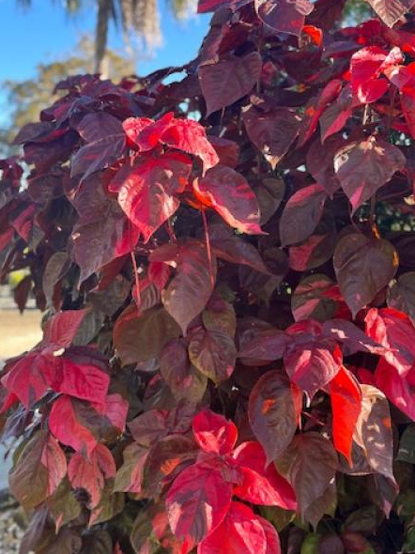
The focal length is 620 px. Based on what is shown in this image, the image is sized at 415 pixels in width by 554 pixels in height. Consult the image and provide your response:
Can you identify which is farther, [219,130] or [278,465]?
[219,130]

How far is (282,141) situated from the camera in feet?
2.79

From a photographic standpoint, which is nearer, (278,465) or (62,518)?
(278,465)

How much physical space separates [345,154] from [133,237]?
0.27 m

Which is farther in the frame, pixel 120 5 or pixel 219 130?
pixel 120 5

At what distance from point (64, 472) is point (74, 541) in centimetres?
34

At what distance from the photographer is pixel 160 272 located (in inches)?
30.7

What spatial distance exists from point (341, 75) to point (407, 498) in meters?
0.63

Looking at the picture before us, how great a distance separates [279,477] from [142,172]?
42 centimetres

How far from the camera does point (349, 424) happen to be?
70 cm

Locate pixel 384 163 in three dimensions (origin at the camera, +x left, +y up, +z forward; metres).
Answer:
(-0.21, 0.13, 0.72)

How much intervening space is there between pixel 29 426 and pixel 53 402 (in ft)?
0.63

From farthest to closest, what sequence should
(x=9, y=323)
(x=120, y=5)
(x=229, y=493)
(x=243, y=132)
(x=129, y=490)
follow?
(x=120, y=5) → (x=9, y=323) → (x=243, y=132) → (x=129, y=490) → (x=229, y=493)

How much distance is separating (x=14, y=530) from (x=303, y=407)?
1883 millimetres

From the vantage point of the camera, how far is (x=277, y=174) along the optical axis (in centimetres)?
109

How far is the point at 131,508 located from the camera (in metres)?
1.17

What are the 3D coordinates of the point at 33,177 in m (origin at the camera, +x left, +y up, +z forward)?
(0.28, 0.16, 1.00)

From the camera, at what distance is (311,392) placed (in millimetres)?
654

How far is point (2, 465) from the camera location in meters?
2.86

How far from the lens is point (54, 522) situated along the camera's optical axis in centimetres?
109

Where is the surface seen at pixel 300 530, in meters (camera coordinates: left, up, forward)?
(-0.15, -0.42, 1.02)

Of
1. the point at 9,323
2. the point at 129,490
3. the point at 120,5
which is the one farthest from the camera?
the point at 120,5

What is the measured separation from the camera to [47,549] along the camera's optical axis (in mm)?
1109
